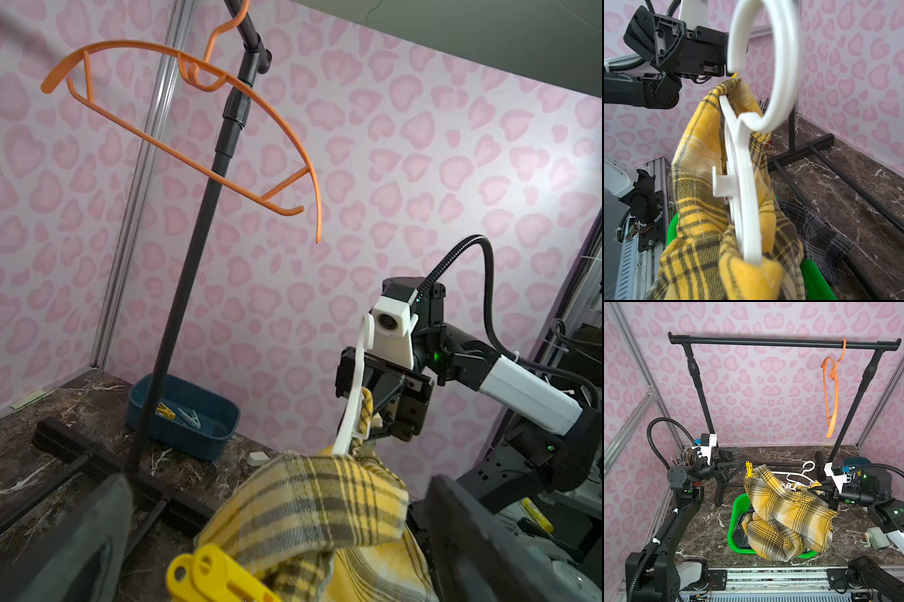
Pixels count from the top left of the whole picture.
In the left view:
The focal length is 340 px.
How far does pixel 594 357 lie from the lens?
0.694m

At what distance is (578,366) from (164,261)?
3.080 feet

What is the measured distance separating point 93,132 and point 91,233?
0.198 m

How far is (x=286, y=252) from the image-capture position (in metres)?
0.818

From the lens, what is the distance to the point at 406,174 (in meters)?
0.766

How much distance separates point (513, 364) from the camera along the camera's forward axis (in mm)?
461

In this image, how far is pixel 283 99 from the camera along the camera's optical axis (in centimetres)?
76.0

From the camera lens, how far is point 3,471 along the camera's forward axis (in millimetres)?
500

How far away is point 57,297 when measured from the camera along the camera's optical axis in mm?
678

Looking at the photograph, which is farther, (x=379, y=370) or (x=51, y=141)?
(x=51, y=141)

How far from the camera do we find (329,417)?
0.881m

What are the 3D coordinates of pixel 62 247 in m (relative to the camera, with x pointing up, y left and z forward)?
(0.102, 0.488, 0.649)

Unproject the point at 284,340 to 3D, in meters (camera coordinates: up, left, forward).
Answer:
(-0.095, 0.045, 0.857)

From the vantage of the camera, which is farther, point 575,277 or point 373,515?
point 575,277

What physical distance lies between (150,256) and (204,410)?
0.395m

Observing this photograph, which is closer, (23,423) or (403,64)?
(23,423)

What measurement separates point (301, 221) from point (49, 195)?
0.509 meters
